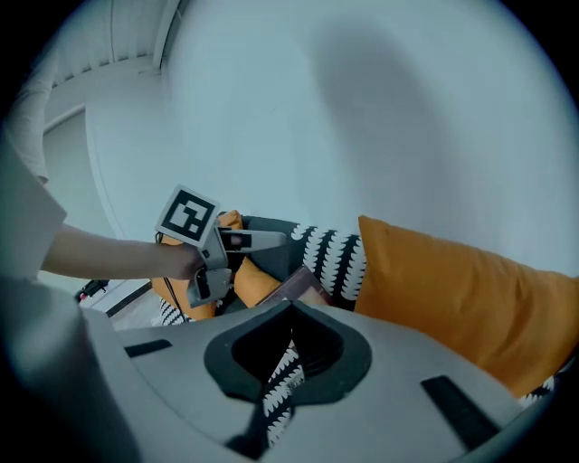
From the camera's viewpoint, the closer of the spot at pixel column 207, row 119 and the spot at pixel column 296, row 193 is the spot at pixel column 296, row 193.
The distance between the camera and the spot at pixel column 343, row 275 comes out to 314 millimetres.
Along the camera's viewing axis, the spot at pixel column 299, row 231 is 409 millimetres out.
